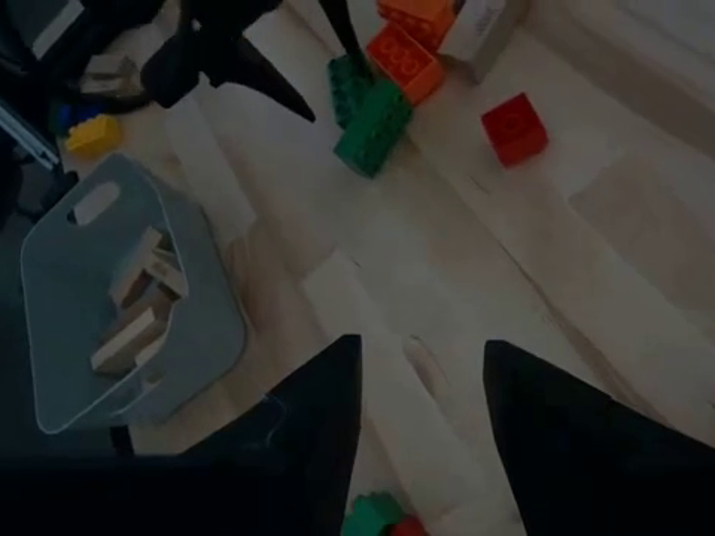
Along the image's horizontal axis, which side of the jaws does the small red brick located at (516, 128) fall on?
Answer:
Right
in the image, relative to the small red brick located at (516, 128), is the green brick located at (373, 134) left or right?
Answer:
Left
Down or up — which way should the gripper shift in the frame to retreat from the small red brick located at (516, 128)?
Answer:
Down
